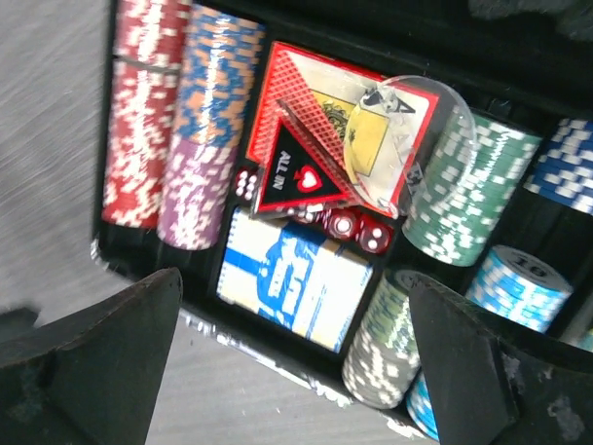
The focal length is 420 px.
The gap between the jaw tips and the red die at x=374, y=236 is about 4 inches.
